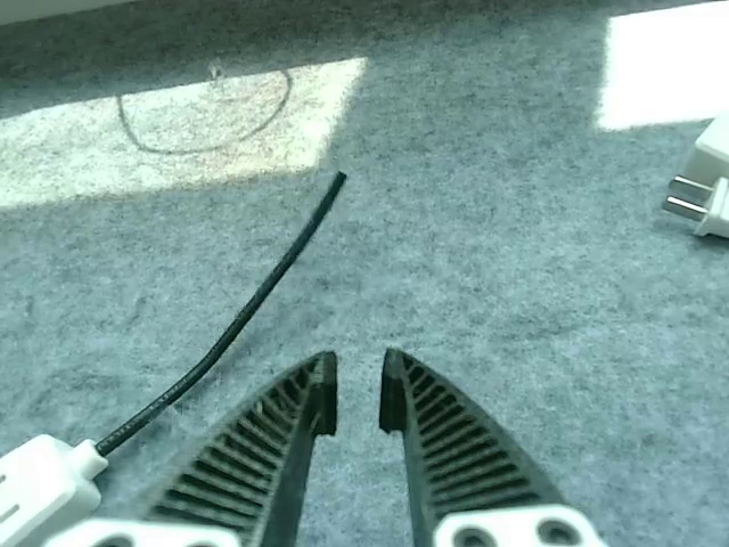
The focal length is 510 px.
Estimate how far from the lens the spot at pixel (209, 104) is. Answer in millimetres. 272 mm
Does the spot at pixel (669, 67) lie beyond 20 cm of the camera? yes
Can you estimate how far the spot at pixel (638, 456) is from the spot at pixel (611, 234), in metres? 0.087 m
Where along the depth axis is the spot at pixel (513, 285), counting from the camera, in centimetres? 19.6 cm
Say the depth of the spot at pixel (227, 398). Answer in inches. 7.1 in
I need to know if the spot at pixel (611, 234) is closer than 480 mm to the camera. yes
